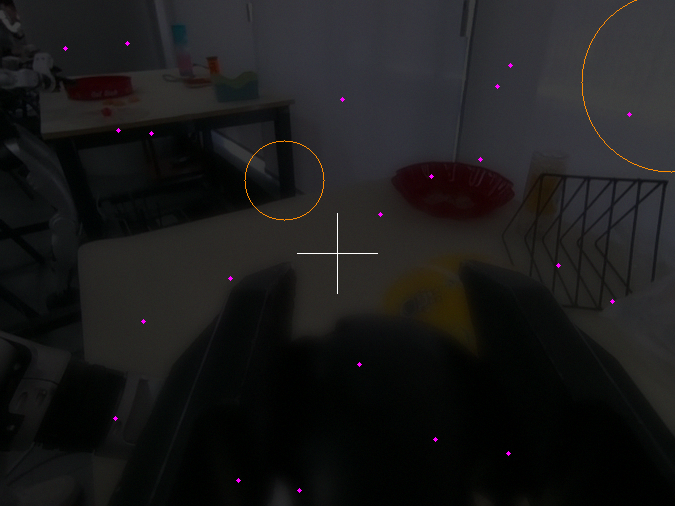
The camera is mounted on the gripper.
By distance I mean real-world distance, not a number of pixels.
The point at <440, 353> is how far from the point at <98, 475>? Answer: Around 423 mm.
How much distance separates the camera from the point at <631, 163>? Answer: 746 mm from the camera.
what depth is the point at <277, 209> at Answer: Close to 869 mm.
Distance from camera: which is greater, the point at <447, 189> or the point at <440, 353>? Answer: the point at <447, 189>
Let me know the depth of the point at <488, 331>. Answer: I'd estimate 82 mm.
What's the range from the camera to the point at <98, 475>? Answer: 373 mm or so.
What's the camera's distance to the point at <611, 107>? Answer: Roughly 758 mm from the viewpoint.
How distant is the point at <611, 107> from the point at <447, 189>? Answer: Straight line: 337 mm.
